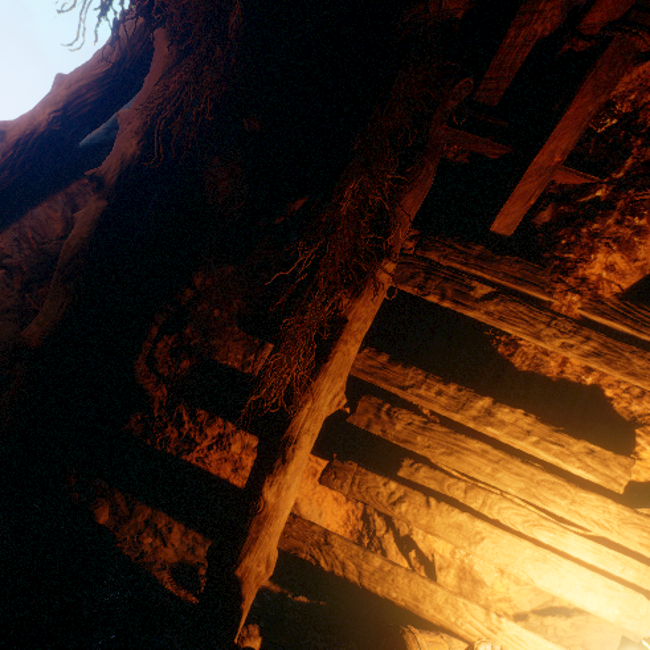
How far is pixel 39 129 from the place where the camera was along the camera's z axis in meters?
3.17

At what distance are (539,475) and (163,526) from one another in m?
2.91

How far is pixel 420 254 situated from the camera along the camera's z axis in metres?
3.11

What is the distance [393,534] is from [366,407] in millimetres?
1228

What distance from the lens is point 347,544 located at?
9.73ft

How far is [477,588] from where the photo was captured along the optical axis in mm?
3378

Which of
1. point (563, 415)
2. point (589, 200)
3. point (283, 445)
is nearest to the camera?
point (283, 445)

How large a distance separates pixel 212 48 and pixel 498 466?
329 centimetres

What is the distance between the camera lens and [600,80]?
2394 millimetres

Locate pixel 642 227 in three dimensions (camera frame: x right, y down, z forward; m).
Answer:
(1.95, -0.60, 2.82)

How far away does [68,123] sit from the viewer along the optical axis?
3275mm

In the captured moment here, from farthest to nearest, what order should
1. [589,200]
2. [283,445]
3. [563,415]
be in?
1. [563,415]
2. [589,200]
3. [283,445]

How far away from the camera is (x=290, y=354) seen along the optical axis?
97.6 inches

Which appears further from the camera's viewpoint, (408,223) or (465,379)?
(465,379)

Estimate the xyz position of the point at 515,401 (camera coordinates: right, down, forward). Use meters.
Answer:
(1.35, 0.56, 3.16)

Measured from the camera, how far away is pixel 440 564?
11.1ft

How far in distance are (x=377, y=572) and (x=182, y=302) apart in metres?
2.54

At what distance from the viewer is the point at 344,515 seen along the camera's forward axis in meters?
3.63

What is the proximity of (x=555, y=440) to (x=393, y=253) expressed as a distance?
1667 mm

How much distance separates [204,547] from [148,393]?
4.55 feet

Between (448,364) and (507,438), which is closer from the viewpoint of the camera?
(507,438)

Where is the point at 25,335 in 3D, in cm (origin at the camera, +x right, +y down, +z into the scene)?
(-213, 8, 284)

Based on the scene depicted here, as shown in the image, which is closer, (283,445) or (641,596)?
(283,445)
